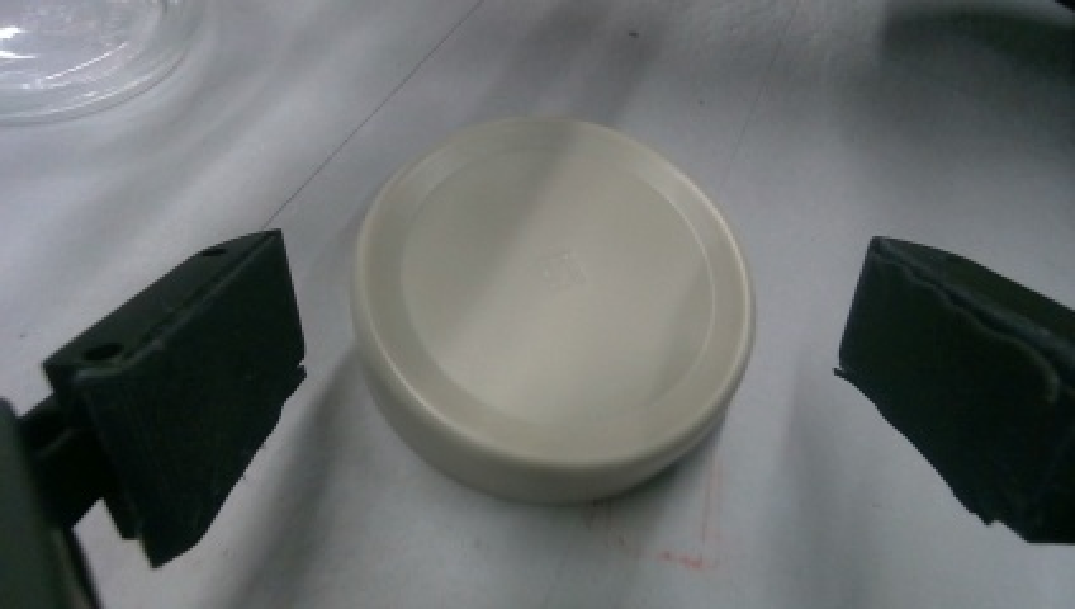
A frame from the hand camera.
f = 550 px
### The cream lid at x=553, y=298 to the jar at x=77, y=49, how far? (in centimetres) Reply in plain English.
The cream lid at x=553, y=298 and the jar at x=77, y=49 sit about 14.2 cm from each other.

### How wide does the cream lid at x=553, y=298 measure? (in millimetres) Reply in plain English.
The estimated width of the cream lid at x=553, y=298 is 77 mm.

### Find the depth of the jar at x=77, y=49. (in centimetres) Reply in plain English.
The jar at x=77, y=49 is at a depth of 14.1 cm.

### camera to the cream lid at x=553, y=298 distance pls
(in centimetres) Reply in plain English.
The cream lid at x=553, y=298 lies at roughly 10.7 cm from the camera.

